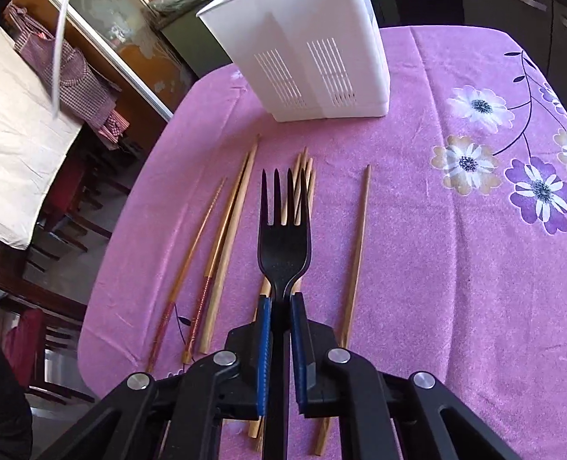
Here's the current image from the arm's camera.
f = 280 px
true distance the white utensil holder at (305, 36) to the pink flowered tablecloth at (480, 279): 22.6 cm.
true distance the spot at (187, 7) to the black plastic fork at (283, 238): 174.9 cm.
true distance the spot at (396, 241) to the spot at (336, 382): 14.1 cm.
